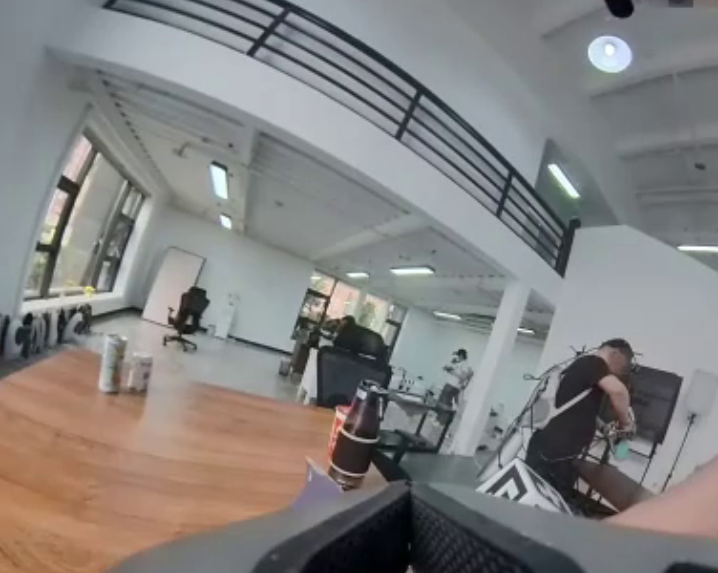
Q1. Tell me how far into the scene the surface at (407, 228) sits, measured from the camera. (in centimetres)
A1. 358.3

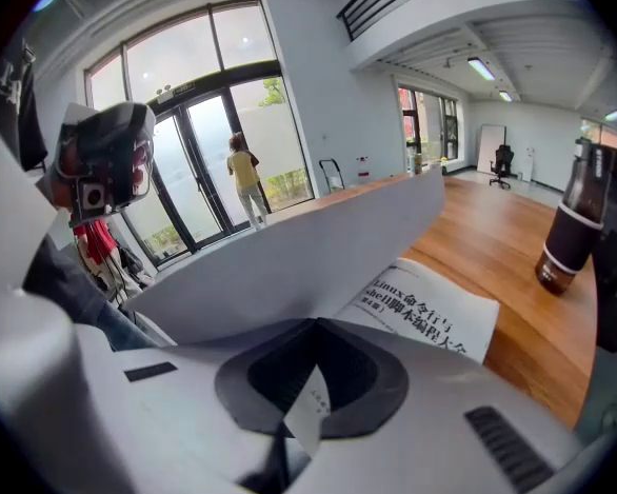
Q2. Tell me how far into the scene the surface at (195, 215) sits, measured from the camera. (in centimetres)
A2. 251.2

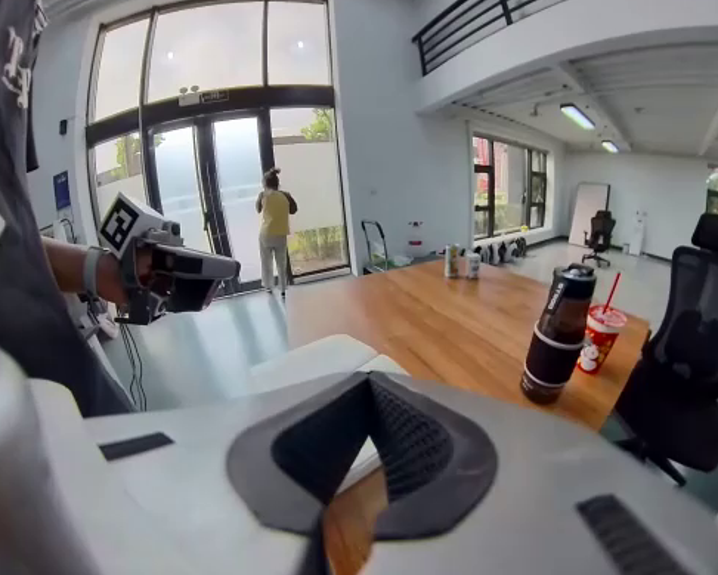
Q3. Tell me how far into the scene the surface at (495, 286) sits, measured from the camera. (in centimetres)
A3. 81.2

